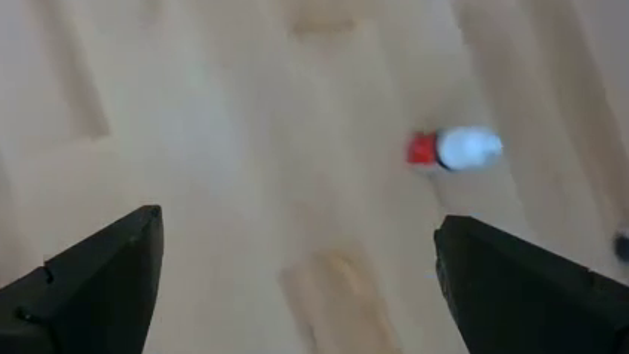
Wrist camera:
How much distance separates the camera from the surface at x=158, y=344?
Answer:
0.192 m
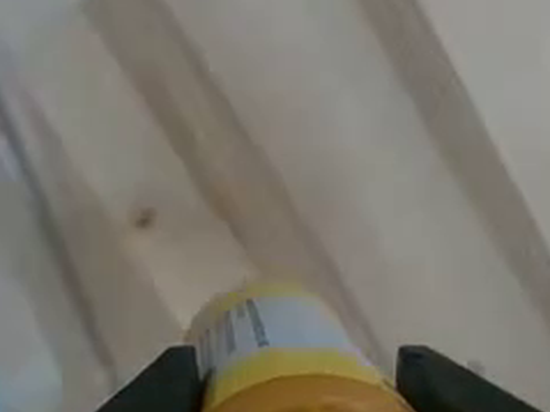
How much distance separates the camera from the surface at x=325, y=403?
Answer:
0.082 m
